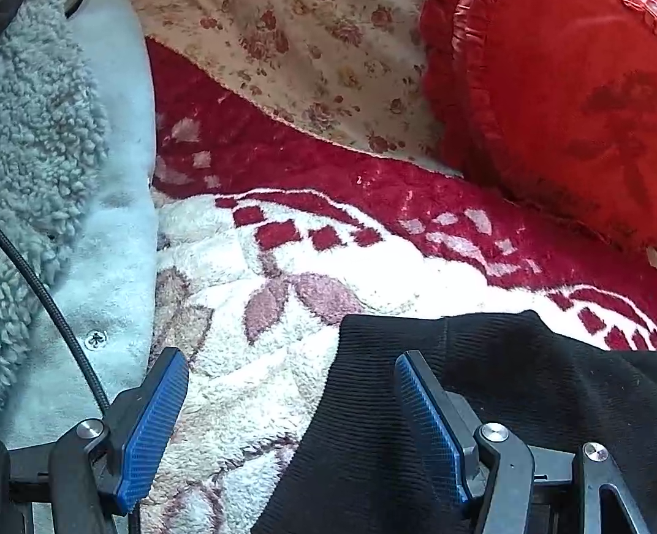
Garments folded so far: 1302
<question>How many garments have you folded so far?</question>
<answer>1302 garments</answer>
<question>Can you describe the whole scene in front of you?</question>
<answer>A thick red and white patterned blanket is spread out, with a black ribbed piece of fabric lying on it. A red cushion with a ruffled edge is at the upper right, next to a beige floral cloth, and a light blue-grey garment with a fleecy part is on the left. The two blue-padded jaws of my gripper reach in from the bottom.</answer>
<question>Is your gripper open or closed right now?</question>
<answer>My gripper is open.</answer>
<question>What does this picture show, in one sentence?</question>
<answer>It shows gripper jaws with blue pads above a red and white blanket, with dark fabric, a pale fleecy garment and a red cushion around them.</answer>
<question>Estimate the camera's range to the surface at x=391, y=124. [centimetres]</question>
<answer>41.1 centimetres</answer>
